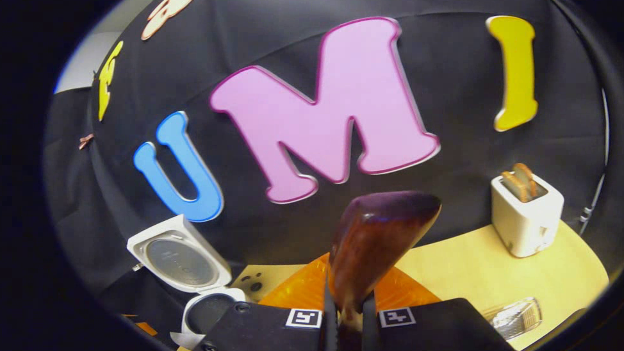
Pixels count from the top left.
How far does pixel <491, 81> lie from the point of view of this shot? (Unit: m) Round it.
0.23 metres
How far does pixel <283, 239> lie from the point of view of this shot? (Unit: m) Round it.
0.52 metres
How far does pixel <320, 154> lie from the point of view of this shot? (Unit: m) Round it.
0.36 metres
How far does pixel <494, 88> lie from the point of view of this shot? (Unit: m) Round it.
0.24 metres
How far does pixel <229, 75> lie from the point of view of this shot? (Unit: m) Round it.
0.30 metres
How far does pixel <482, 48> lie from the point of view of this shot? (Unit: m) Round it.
0.20 metres
